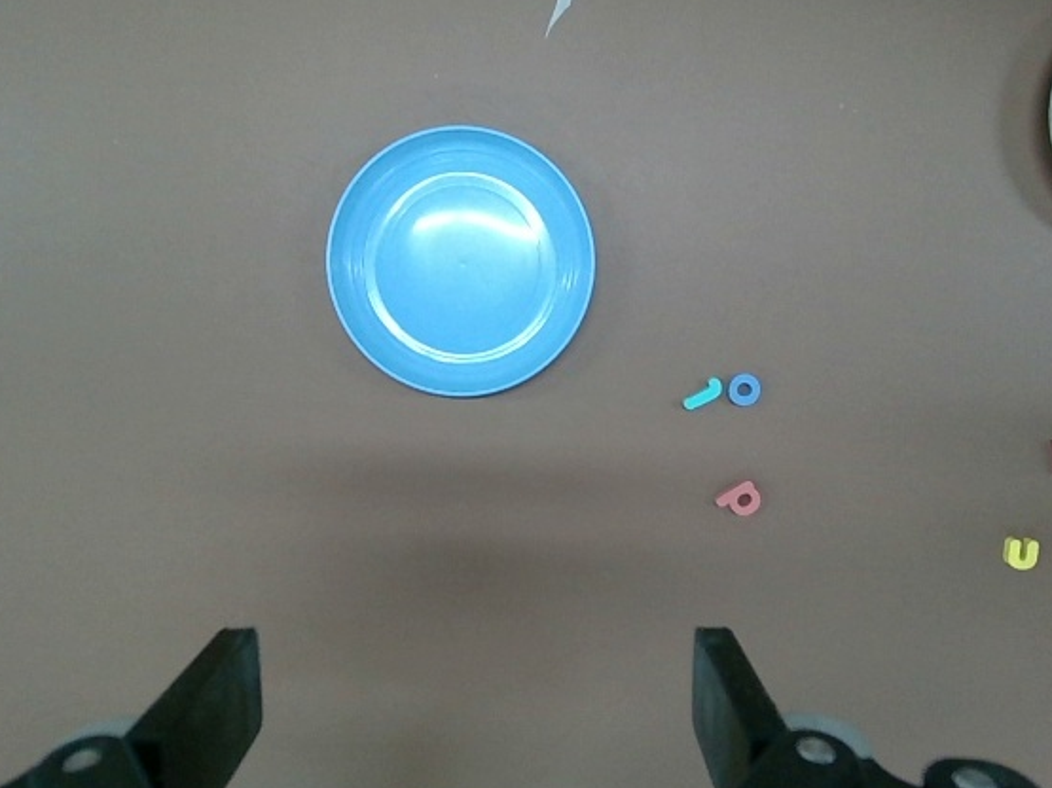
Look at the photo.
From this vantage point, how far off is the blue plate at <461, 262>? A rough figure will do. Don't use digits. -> twenty-two inches
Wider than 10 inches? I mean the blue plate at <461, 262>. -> nope
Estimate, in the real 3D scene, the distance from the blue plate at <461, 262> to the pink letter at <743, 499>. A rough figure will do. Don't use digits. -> eleven inches
